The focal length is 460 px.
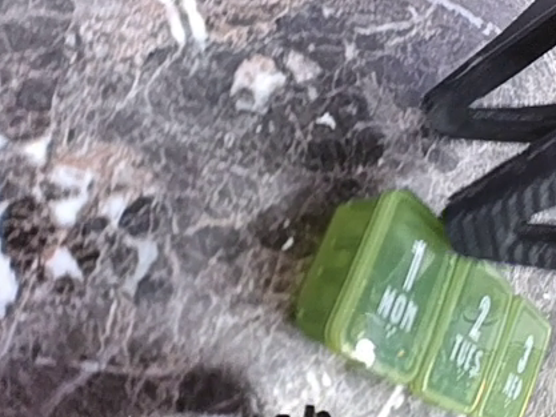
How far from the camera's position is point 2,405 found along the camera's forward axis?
7.4 centimetres

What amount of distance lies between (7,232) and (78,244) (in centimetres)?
1.5

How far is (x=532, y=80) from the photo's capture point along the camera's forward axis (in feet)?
0.628

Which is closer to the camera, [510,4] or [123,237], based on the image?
[123,237]

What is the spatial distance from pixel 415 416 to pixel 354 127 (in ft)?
0.298

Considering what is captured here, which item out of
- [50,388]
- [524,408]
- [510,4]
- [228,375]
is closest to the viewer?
[50,388]

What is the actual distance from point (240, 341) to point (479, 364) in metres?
0.063

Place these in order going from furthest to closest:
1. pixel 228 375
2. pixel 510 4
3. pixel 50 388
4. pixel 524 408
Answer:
pixel 510 4
pixel 524 408
pixel 228 375
pixel 50 388

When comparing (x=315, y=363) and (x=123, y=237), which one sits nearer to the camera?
(x=123, y=237)

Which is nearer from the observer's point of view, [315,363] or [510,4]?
[315,363]

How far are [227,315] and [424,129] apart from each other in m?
0.087

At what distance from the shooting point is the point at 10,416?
7.4 cm

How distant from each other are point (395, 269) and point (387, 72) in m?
0.069

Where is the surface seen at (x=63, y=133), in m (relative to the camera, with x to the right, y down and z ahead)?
(-0.044, -0.015, 0.086)

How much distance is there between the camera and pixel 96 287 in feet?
0.286

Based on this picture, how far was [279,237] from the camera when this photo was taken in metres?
0.111

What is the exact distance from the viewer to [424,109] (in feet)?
0.469

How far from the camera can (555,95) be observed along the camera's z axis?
205 millimetres

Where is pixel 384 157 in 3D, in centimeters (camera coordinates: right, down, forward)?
(3.1, -1.5, 13.1)

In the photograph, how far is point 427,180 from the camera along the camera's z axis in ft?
0.462

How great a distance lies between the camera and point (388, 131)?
0.439 ft

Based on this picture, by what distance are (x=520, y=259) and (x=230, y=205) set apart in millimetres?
70

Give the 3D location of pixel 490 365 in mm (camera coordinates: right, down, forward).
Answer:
(57, 44, 111)
